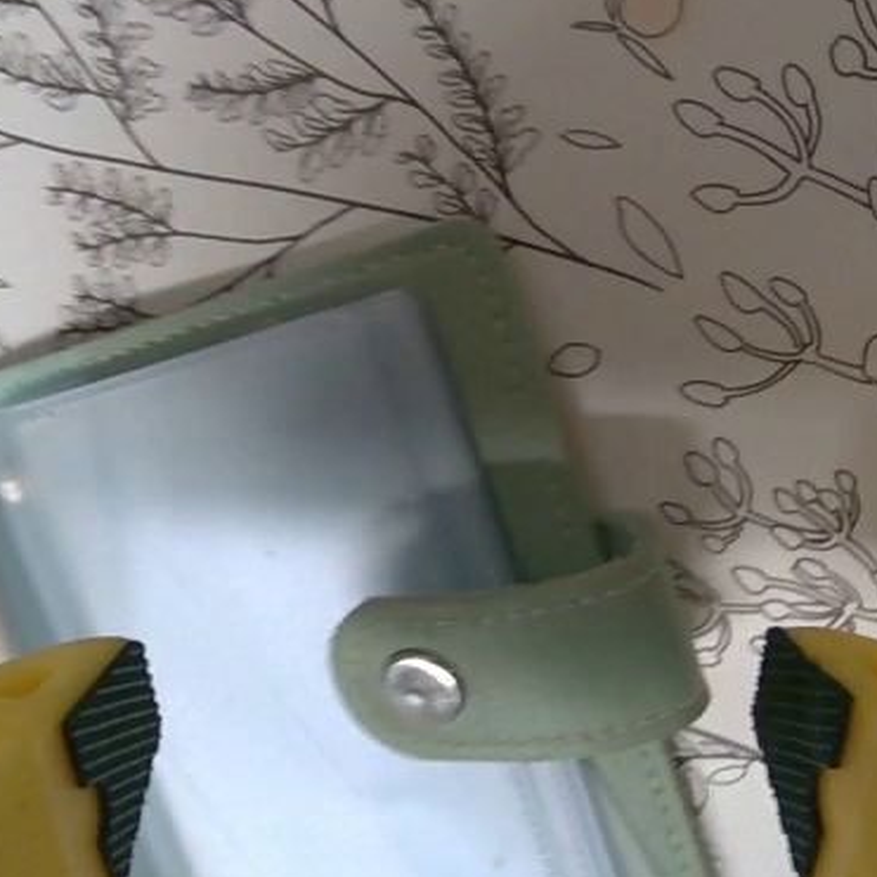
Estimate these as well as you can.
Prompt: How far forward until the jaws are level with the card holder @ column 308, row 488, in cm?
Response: The card holder @ column 308, row 488 is 3.2 centimetres ahead.

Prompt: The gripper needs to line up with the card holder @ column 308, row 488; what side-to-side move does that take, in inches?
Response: 0.7 inches to the left, approximately.

